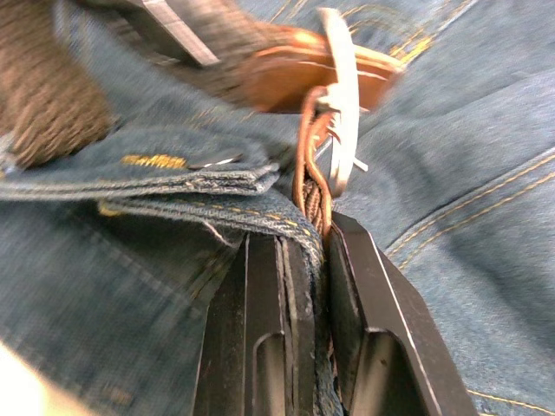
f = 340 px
* **closest between the surface at (444,206) and the surface at (306,362):** the surface at (306,362)
* **range to the surface at (414,225):** 11.9 centimeters
* **the surface at (141,269) observed depth:** 10.8 centimeters
* **camera range to the surface at (425,211):** 12.0 centimeters
* **depth at the surface at (310,113):** 8.3 centimeters
* **the surface at (310,113) → the surface at (414,225) length:** 6.2 centimeters
* **the surface at (141,269) distance from the surface at (425,211):** 9.8 centimeters
* **the surface at (267,270) depth from viewpoint:** 6.6 centimeters
